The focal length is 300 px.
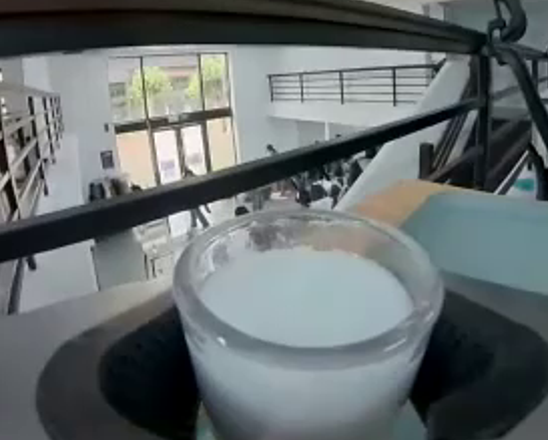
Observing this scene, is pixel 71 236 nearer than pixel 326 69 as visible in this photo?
Yes

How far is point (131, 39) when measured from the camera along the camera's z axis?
0.283 meters

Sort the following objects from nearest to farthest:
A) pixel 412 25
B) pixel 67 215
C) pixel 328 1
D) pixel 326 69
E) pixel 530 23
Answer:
pixel 67 215 → pixel 328 1 → pixel 412 25 → pixel 530 23 → pixel 326 69

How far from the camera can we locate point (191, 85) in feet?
25.517

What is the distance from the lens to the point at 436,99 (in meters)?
3.493

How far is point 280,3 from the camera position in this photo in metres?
0.337

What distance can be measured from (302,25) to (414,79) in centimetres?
657.5

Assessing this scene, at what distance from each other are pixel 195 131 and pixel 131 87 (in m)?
2.287

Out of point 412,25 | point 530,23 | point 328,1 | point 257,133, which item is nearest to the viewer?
point 328,1

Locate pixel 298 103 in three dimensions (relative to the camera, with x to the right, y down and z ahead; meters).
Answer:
(0.685, -3.375, 8.387)

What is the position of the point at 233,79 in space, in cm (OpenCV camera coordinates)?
(-123.9, -401.6, 814.1)

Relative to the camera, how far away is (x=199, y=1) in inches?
11.09

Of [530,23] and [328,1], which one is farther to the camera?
[530,23]

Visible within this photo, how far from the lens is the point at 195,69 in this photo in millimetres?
7610

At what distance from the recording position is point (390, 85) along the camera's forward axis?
6.057 metres

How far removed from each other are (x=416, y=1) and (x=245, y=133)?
6.202 metres

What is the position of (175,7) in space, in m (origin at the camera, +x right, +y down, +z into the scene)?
(-0.116, -0.227, 0.274)

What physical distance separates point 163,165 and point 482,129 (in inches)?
341.28

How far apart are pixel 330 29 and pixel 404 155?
2.892 m

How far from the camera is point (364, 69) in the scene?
6.075 m

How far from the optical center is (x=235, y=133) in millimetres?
9051

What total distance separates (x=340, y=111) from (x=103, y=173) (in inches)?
255.41

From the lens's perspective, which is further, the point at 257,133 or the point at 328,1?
the point at 257,133
